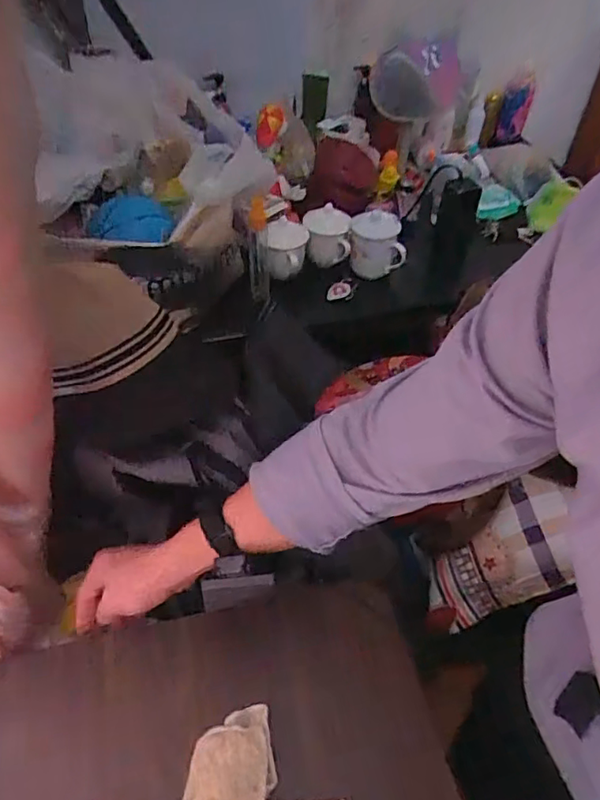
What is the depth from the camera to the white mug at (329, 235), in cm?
105.7
